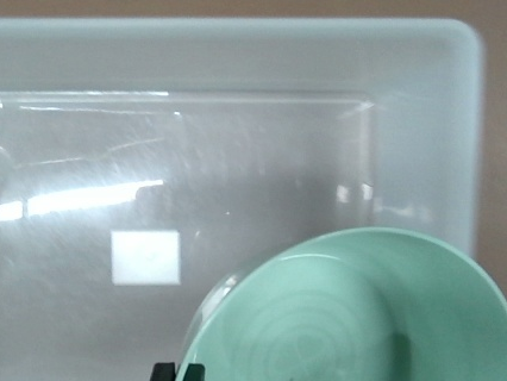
which way does the white label need to move to get to the mint-green bowl at (x=370, y=341)? left or right?
1. left
2. right

2

From the camera's point of view, does the white label need to move closer or farther to get to the mint-green bowl at (x=370, y=341)?
1. farther
2. closer

2

Direction in the image for moving the white label to the mint-green bowl at (x=370, y=341)? Pick up or down.
1. down
2. up

1

With fingers that open to 0.033 m, is the white label too wide for the gripper to close around it?
1. No
2. Yes

2

